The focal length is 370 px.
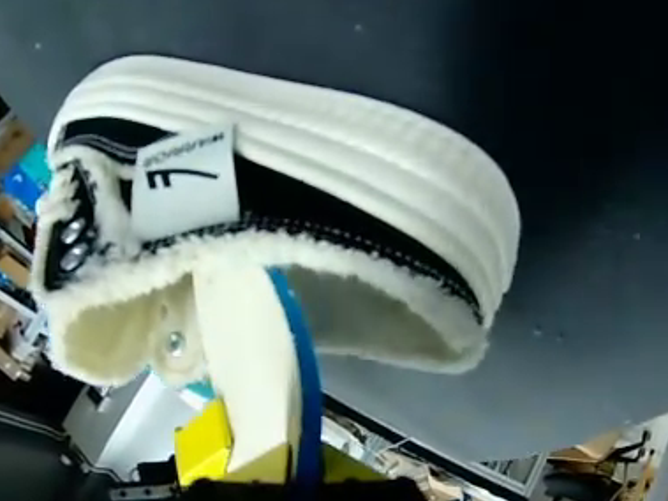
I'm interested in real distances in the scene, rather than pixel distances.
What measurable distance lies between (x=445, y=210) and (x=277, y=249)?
0.143 ft

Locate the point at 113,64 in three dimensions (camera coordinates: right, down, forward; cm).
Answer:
(-10.1, -9.4, 13.8)

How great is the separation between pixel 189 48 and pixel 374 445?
1.451m

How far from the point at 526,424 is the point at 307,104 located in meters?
0.278

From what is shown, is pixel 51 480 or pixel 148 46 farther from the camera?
pixel 51 480

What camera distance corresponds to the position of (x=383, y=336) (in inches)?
4.81

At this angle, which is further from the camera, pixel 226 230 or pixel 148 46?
pixel 148 46

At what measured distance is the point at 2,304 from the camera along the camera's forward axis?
6.641 ft

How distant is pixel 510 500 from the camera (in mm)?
1003

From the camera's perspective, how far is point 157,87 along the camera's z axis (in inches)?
4.85

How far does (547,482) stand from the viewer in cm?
174.3

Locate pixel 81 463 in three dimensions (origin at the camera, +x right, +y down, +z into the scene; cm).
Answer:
(-328.2, 268.9, 339.8)

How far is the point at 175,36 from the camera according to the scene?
0.117 metres

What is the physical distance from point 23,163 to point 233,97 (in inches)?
56.76

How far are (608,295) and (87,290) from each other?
0.171m

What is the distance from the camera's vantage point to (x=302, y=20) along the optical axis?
0.301 feet

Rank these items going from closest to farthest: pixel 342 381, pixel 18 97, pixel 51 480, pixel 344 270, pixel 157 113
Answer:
pixel 344 270
pixel 157 113
pixel 18 97
pixel 342 381
pixel 51 480

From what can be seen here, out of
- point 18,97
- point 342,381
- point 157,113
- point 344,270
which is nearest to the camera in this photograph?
point 344,270

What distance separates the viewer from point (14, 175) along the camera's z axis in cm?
107.3

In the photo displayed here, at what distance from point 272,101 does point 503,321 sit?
0.137 metres

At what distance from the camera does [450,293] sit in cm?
8.8

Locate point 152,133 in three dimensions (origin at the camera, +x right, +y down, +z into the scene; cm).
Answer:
(-6.4, -4.4, 11.7)

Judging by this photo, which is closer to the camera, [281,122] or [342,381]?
[281,122]
